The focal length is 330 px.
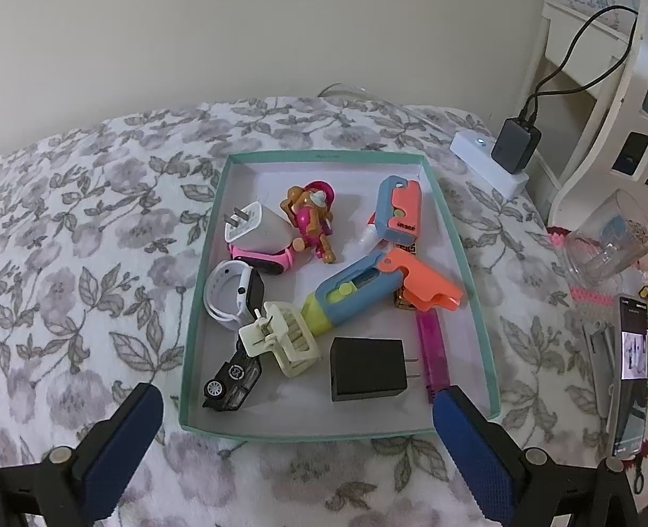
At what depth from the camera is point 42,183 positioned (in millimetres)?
386

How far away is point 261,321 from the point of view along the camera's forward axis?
21.4 cm

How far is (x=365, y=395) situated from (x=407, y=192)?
191 mm

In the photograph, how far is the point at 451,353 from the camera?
0.819ft

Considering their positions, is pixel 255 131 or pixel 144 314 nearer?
pixel 144 314

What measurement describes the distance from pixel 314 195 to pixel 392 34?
37.6cm

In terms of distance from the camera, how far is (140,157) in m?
0.400

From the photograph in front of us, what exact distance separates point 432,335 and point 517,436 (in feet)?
0.396

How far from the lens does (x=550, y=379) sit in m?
0.238

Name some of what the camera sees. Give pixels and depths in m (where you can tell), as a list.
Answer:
- teal-rimmed tray [484,341]: 0.235 m
- black toy car [233,379]: 0.203 m
- black charger [369,369]: 0.213 m
- blue-and-orange toy gun [373,290]: 0.251 m
- phone [631,372]
- clear cup [607,240]

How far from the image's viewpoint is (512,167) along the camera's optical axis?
0.356 meters

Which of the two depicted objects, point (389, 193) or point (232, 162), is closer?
point (389, 193)

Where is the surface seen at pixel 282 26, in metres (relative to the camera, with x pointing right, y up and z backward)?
(-0.058, 0.392, -0.431)

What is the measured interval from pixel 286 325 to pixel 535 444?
239mm

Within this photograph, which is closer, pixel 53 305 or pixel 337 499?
pixel 337 499

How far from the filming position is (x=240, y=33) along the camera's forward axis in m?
0.433

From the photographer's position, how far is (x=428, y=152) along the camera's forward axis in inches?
16.55

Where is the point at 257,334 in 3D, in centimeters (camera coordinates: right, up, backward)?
(-4.4, -4.8, -21.3)
